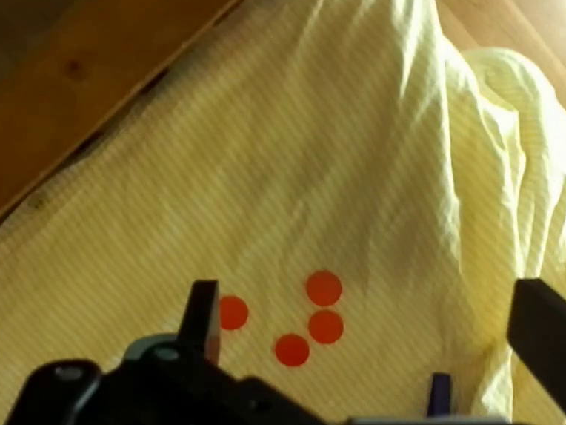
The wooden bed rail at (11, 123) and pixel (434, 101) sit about 32.0 cm from each other.
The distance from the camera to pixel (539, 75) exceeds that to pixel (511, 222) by 14.2 cm.
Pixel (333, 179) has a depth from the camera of 46.5 cm.
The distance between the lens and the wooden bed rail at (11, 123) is 36.9 cm.
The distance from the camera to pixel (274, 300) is 49.9 cm.
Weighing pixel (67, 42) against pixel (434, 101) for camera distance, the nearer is pixel (67, 42).
